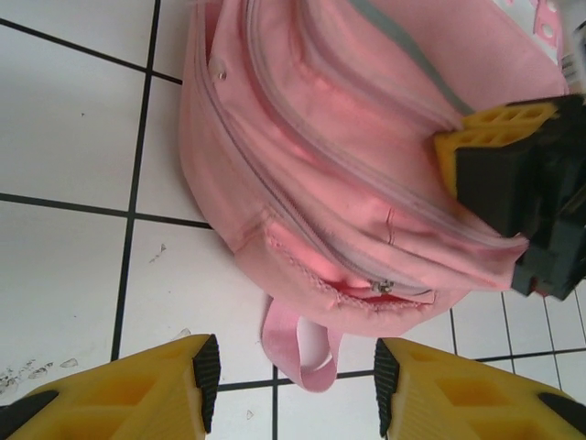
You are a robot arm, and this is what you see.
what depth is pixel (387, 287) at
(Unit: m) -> About 0.208 m
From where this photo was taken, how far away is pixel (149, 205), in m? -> About 0.222 m
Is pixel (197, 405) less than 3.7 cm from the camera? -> Nope
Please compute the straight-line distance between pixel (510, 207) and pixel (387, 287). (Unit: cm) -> About 7.5 cm
